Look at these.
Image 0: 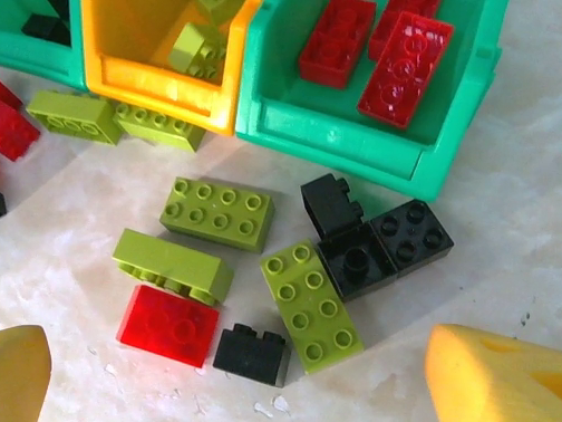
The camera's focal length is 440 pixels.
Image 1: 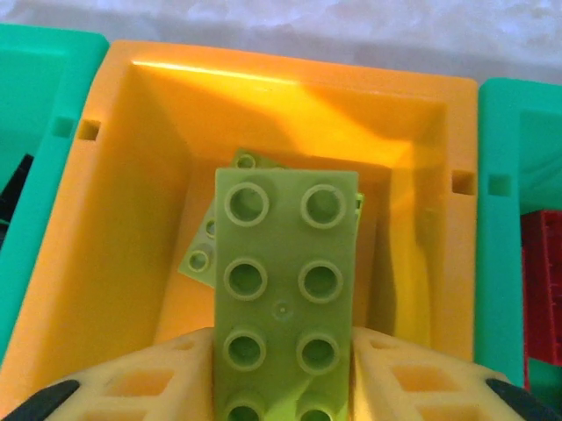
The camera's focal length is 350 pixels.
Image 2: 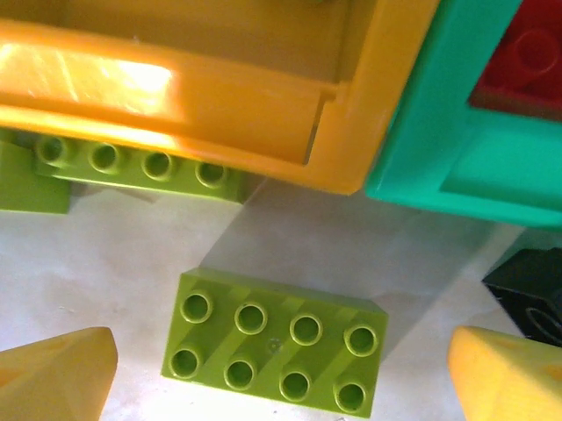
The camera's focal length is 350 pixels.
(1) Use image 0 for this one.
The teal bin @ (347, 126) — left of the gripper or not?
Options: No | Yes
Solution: No
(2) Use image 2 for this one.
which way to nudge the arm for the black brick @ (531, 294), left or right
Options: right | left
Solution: right
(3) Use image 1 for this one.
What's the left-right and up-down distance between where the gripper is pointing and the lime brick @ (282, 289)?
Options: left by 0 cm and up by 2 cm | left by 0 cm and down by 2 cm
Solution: left by 0 cm and up by 2 cm
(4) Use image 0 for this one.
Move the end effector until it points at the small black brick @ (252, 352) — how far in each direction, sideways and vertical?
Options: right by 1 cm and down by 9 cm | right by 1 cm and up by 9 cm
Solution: right by 1 cm and down by 9 cm
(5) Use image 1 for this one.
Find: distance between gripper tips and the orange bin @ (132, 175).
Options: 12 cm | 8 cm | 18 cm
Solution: 8 cm
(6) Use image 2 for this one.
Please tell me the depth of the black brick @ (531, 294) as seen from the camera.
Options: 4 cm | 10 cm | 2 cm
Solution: 10 cm
